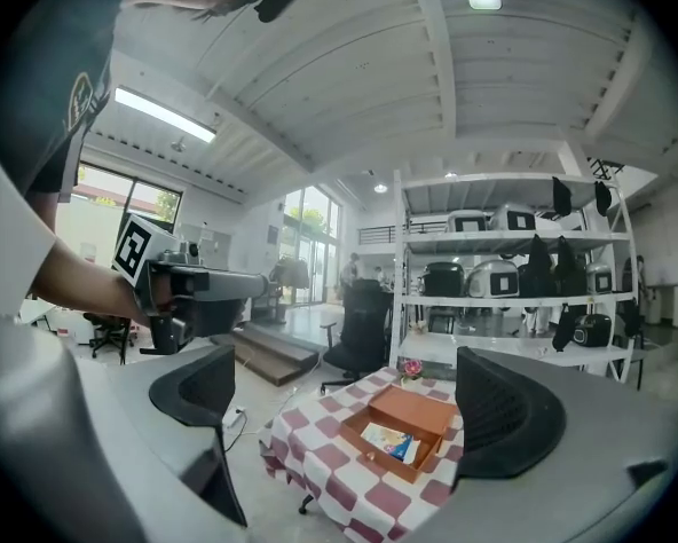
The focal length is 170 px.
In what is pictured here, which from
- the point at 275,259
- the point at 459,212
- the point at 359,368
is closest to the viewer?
the point at 459,212

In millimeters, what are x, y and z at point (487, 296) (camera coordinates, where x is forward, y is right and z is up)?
(895, 941, -166)

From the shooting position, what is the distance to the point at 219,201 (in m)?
2.859

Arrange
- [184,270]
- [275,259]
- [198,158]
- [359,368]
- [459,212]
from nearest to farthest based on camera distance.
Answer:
[184,270], [459,212], [359,368], [198,158], [275,259]

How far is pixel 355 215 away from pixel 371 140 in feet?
15.997

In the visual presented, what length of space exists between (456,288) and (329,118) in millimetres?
2073

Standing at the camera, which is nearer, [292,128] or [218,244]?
[292,128]

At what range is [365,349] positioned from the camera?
1.636m

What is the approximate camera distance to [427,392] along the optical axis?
1.946 ft

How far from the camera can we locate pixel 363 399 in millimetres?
582

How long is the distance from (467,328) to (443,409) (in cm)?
327.0

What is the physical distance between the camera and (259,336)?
8.227ft

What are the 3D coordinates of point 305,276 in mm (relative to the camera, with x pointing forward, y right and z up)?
(4660, -915, -143)

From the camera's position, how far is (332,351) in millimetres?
1557

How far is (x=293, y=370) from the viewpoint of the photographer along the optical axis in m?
1.763

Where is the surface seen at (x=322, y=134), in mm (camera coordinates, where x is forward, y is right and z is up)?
(1768, -214, 1660)

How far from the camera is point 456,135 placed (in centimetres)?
137.8

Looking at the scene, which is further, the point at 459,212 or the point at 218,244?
the point at 218,244

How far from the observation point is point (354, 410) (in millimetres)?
513

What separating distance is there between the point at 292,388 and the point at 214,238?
8.323ft

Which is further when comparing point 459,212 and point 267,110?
point 267,110

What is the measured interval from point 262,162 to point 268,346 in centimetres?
268.1

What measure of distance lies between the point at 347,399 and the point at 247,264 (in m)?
3.510
